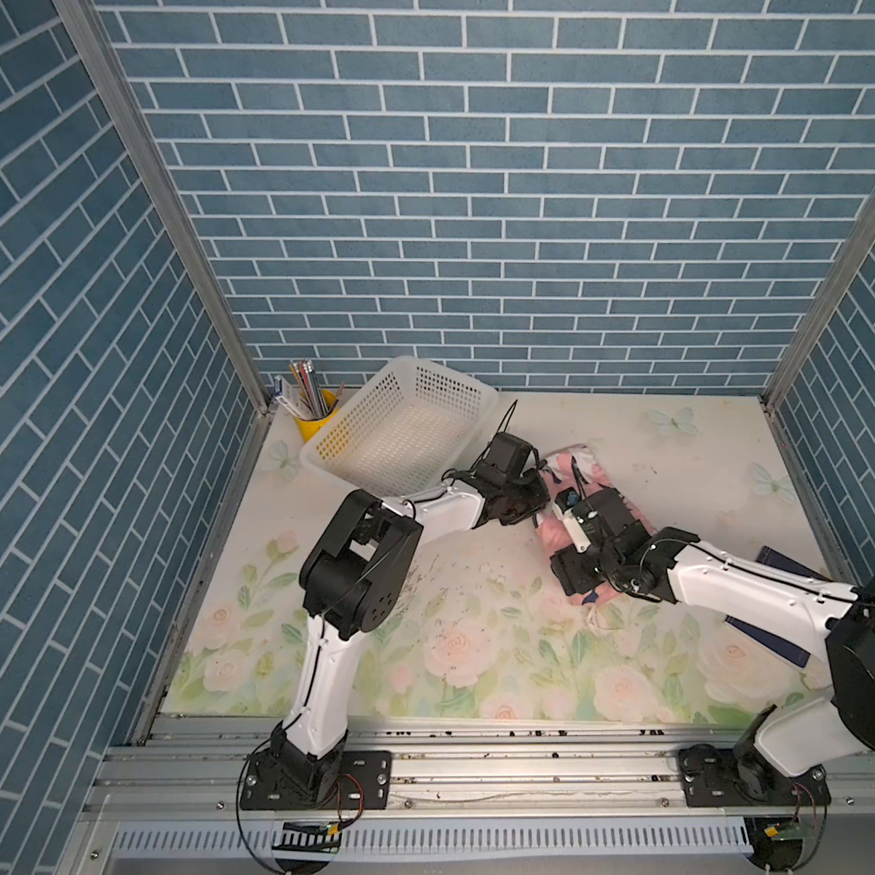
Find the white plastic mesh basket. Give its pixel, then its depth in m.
(414, 429), 1.168 m
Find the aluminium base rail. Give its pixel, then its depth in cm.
(607, 773), 76.6 cm
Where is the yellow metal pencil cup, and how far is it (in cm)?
(308, 431), 105.9 cm
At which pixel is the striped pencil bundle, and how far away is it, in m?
(318, 404), 1.070 m
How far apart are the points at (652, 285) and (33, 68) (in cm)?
96.8
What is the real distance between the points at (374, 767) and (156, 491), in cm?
55.3
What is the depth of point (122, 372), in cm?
80.6
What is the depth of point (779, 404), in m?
1.251
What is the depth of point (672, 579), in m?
0.602
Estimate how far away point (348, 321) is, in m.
1.111
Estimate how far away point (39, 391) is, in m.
0.657
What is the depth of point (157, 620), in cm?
89.4
